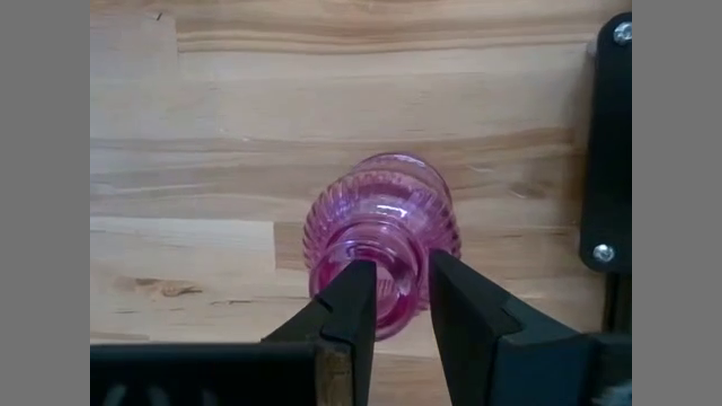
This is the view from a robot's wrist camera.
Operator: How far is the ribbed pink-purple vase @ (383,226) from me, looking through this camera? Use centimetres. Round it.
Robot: Approximately 11cm.
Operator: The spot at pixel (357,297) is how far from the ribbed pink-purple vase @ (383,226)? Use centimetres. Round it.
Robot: Approximately 4cm.
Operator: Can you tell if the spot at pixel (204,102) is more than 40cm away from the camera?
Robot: No.
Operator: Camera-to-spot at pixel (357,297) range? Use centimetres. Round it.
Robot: Approximately 7cm.
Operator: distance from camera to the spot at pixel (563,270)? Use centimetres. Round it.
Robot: Approximately 21cm.
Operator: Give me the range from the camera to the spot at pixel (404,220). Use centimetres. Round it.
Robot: Approximately 12cm.
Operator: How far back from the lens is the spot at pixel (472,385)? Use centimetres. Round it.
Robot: Approximately 7cm.
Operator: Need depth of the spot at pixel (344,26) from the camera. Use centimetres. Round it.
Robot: Approximately 21cm.
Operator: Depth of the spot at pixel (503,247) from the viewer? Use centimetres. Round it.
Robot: Approximately 22cm.
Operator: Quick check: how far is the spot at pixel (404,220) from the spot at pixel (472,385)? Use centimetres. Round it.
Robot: Approximately 6cm.
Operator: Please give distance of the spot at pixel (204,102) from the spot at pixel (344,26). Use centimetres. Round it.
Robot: Approximately 10cm.
